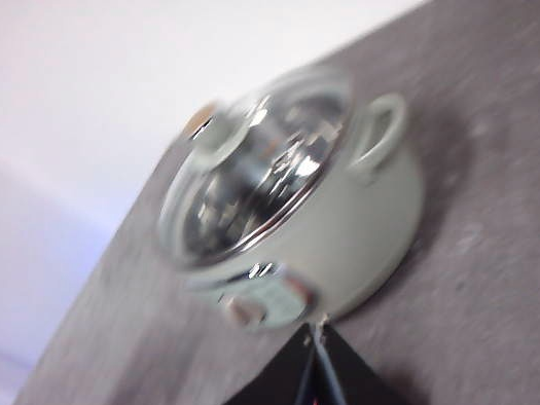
the pot seen at (292, 206) how wide
Give it in meters. Number only. -> 0.263
Find the distance between the pot seen at (292, 206) and the camera. Give it in meters. Number only. -> 0.335
